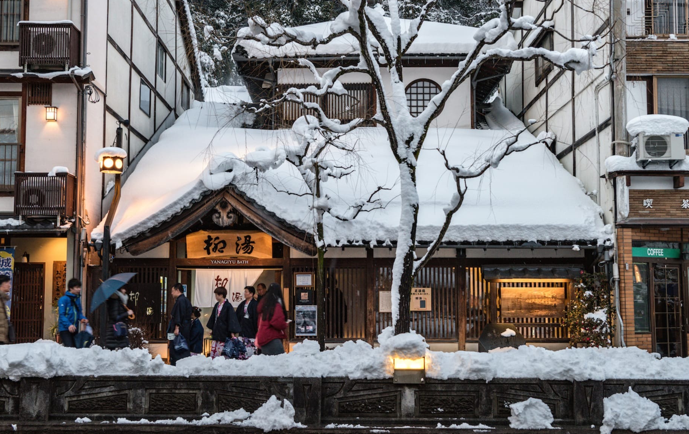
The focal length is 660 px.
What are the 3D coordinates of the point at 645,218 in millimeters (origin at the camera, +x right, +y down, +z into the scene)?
(6433, 40, 14092)

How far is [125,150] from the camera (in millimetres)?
18152

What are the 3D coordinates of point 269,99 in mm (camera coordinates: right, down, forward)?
(-1289, -2012, 11358)

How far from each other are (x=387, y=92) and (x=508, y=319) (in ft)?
25.4

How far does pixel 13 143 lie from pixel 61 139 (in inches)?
43.8

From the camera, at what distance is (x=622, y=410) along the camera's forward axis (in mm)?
7625

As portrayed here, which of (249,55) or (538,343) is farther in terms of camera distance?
(249,55)

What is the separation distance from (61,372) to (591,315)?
10.6 m

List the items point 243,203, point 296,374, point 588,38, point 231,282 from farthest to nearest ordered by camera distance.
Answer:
point 231,282
point 243,203
point 588,38
point 296,374

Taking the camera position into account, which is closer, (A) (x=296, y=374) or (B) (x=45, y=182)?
(A) (x=296, y=374)

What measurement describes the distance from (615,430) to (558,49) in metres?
12.8

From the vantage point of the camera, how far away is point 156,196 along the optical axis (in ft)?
52.1

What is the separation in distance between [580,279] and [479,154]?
4.23 meters

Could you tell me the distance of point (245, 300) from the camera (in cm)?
1243

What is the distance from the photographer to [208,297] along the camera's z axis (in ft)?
56.8

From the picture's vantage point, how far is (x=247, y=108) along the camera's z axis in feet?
38.4

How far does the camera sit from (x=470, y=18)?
2900cm

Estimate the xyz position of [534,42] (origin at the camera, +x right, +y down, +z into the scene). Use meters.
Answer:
(5.70, -5.23, 19.77)

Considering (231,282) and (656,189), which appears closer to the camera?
(656,189)

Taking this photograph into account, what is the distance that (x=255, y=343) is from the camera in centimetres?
1195

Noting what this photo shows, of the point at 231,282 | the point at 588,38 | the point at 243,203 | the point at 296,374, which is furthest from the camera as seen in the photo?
the point at 231,282

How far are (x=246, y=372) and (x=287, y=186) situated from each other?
768 cm

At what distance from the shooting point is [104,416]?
798cm
